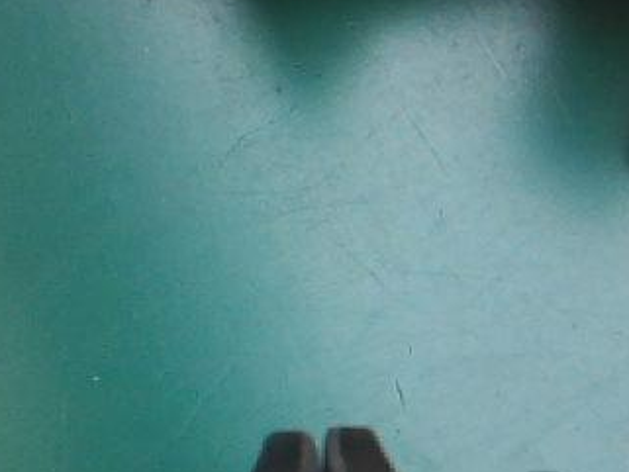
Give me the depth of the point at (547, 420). About 31.7 cm.
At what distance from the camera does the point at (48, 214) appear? About 38.3 cm.
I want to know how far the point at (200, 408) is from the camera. About 33.5 cm.
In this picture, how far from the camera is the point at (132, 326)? About 35.4 cm.
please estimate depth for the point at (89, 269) About 36.8 cm.
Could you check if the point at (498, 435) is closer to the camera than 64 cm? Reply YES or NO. YES.
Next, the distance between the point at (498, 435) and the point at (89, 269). About 16.4 cm.
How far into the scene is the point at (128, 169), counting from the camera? About 38.9 cm.
